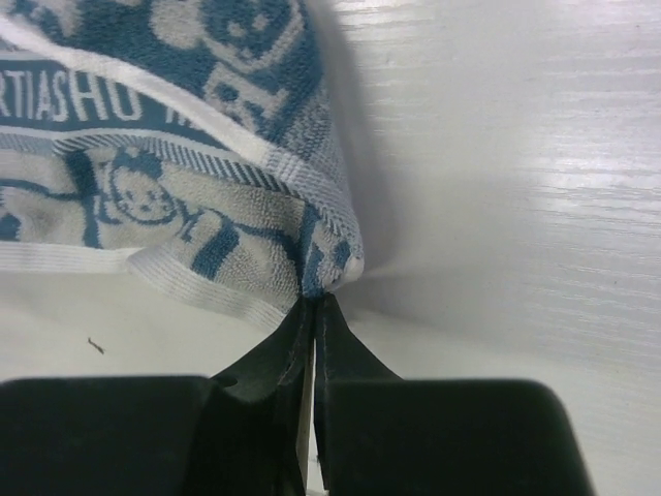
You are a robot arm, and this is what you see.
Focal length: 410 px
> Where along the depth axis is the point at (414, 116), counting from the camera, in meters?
0.118m.
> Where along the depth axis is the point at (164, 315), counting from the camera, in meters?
0.199m.
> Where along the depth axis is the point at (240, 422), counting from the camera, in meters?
0.043m.
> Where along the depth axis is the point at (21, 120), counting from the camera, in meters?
0.157m.
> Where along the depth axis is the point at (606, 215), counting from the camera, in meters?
0.113m.
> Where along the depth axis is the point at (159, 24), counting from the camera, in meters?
0.119m.
